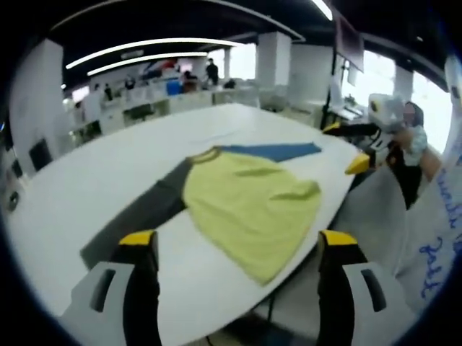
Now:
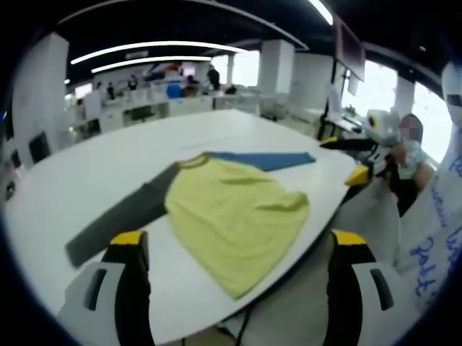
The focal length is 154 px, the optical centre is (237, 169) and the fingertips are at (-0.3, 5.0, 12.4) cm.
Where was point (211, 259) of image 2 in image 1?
[236, 248]
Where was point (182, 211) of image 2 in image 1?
[202, 205]
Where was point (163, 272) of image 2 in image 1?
[188, 265]
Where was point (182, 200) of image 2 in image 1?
[199, 194]
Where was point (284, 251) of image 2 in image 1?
[302, 237]
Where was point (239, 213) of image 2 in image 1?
[256, 203]
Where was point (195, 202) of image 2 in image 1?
[213, 195]
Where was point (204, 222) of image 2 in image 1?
[224, 214]
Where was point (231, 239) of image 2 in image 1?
[252, 229]
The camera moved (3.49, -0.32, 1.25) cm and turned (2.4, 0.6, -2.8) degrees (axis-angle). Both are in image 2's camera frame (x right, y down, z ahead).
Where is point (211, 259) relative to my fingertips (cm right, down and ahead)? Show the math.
Match in image 1: (236, 248)
Lens distortion: too large to triangulate
Depth ≈ 23.9 cm
Right of the camera ≈ -4.5 cm
Down from the camera ≈ 16.2 cm
From the fingertips = (right, down, depth) − fingertips = (-4.5, 16.2, 23.9) − (-0.3, 5.0, 12.4) = (-4.2, 11.2, 11.5) cm
If I closed now, would that point be between the fingertips? no
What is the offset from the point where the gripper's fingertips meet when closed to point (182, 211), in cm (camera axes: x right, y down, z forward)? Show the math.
Match in image 1: (202, 205)
Lens distortion: too large to triangulate
Depth ≈ 32.6 cm
Right of the camera ≈ -12.3 cm
Down from the camera ≈ 9.7 cm
From the fingertips = (right, down, depth) − fingertips = (-12.3, 9.7, 32.6) − (-0.3, 5.0, 12.4) = (-12.0, 4.7, 20.2) cm
If I closed now, would that point be between the fingertips? no
